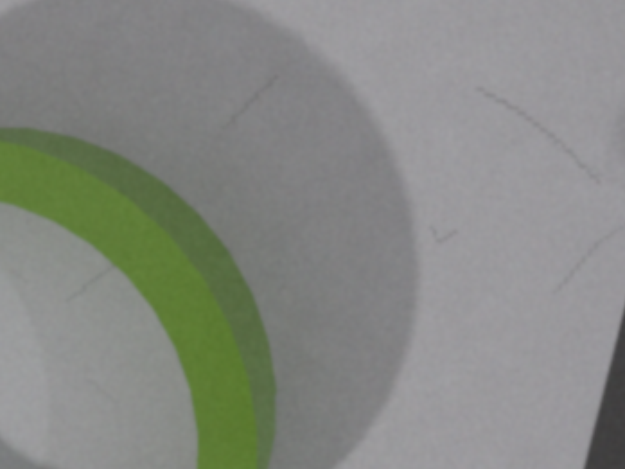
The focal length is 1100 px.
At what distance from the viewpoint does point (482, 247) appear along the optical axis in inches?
7.09

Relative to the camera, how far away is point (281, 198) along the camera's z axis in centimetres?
18.2

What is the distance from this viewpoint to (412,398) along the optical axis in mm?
185

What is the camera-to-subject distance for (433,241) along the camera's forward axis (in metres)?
0.18

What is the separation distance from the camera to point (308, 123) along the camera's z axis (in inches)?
7.07

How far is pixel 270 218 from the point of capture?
0.18m

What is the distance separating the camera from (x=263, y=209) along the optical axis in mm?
182

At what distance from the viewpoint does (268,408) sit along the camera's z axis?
0.578 ft
